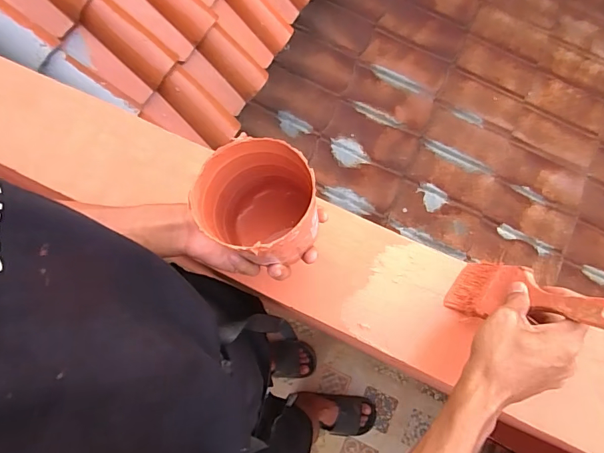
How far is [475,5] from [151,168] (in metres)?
2.00

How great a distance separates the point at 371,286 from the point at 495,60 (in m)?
1.85

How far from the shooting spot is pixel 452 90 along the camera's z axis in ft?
6.05

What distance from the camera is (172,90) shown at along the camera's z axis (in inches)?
50.05

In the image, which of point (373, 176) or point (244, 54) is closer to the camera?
point (244, 54)

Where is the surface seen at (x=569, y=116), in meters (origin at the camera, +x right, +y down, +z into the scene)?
(1.242, -0.512, 1.884)

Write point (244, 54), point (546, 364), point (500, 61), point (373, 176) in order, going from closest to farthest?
point (546, 364) < point (244, 54) < point (373, 176) < point (500, 61)

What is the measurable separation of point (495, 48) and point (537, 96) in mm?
297

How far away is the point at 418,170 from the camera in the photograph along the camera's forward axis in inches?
70.56

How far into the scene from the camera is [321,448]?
1325mm

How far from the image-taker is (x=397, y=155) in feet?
5.86

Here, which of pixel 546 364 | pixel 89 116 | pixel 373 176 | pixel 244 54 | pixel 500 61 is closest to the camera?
pixel 546 364

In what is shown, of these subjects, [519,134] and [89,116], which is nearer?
[89,116]

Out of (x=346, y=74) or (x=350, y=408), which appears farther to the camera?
(x=346, y=74)

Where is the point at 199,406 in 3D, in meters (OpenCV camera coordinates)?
(-0.086, 0.153, 0.363)

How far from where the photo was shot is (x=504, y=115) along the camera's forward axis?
6.059 ft

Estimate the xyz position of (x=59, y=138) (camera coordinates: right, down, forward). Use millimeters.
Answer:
(-305, -111, 550)

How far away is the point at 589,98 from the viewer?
1926 millimetres

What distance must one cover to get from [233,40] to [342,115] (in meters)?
0.59

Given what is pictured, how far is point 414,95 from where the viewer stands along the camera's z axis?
1.82m

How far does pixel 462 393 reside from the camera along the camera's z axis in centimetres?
33.9

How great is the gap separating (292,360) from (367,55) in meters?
1.32

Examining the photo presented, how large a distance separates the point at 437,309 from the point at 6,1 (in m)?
1.24
